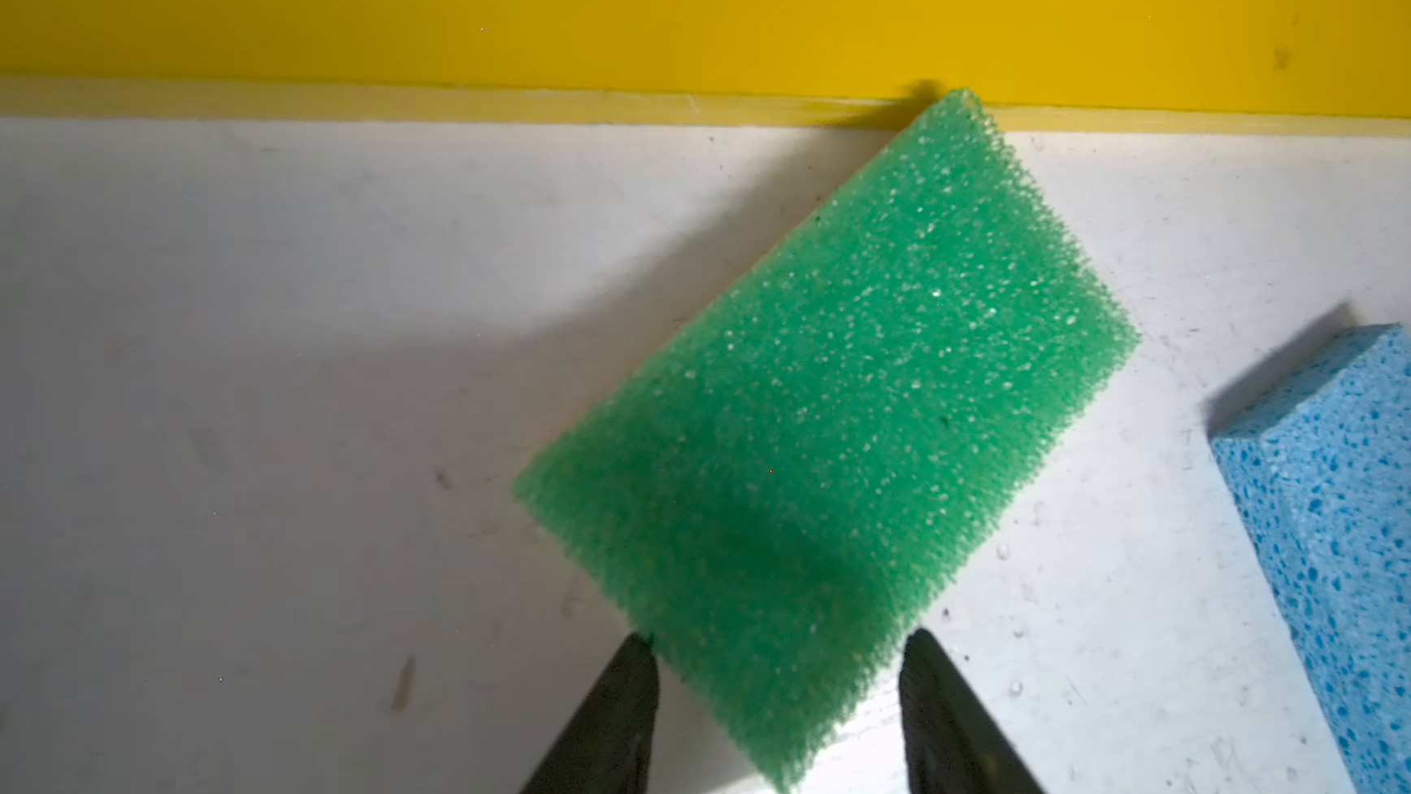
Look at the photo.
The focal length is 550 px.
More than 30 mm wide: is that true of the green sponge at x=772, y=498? Yes
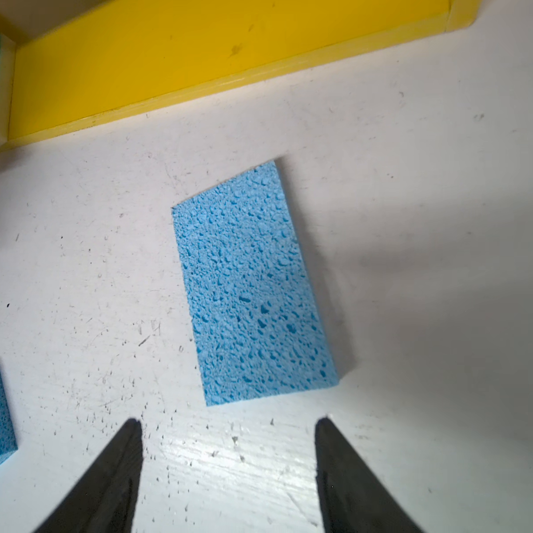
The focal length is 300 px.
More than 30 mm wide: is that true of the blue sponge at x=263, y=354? Yes
